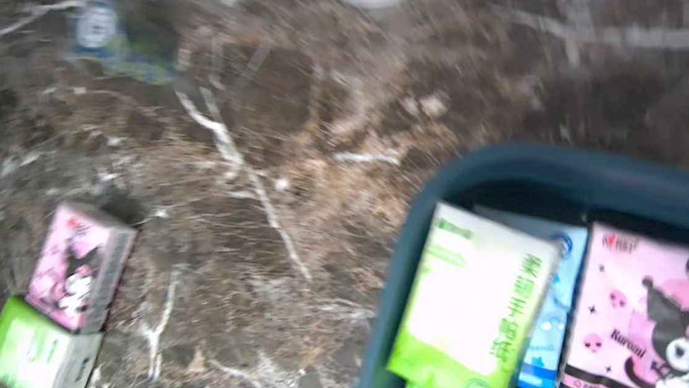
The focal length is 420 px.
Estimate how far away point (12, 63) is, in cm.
37.6
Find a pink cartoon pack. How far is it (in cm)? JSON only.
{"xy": [651, 288], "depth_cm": 17.6}
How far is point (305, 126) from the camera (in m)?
0.275
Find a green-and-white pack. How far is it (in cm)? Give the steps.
Location: (486, 268)
Endpoints: (409, 296), (528, 337)
Span in the image = √((528 − 409)² + (337 − 296)²) = 126 px
Real span ≈ 5.0 cm
Distance = focal length × real span ÷ span in the image = 420 × 5.0 ÷ 126 = 16.7 cm
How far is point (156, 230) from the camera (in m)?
0.303
